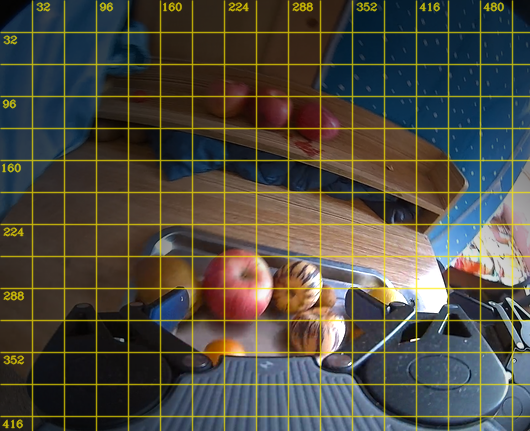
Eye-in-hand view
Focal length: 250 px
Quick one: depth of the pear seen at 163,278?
7.1 inches
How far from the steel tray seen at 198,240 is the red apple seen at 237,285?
3.5 inches
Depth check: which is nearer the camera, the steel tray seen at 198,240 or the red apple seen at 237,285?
The red apple
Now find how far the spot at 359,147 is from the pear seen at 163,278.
14.8 inches
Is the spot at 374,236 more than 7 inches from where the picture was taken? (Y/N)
Y
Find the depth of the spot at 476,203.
15.1 inches
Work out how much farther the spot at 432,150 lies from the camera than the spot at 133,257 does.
5.8 inches
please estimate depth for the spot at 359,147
15.6 inches
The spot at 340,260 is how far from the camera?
12.1 inches
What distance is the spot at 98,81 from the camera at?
10.2 inches
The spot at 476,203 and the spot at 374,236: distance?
11.6 inches
